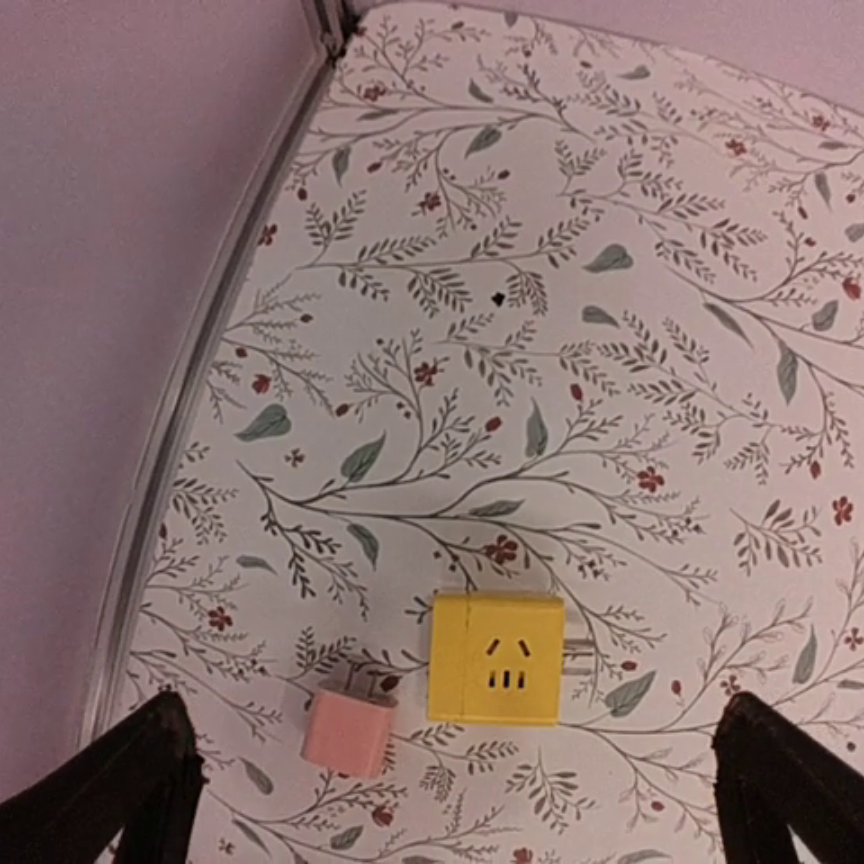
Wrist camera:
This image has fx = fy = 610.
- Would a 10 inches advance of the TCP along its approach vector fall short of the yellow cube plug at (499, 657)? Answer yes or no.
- no
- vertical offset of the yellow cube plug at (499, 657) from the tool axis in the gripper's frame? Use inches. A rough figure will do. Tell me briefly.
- The gripper should go 4 inches down.
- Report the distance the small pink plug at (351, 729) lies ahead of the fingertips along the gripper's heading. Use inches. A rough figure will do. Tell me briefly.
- 5 inches in the pointing direction.
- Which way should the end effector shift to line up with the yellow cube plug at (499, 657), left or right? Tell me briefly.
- My answer: right.
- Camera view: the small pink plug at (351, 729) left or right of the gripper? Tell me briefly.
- Looks like left.
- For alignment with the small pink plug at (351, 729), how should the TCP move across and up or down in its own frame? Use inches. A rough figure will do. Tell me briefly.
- Move the gripper 2 inches left and 7 inches down.
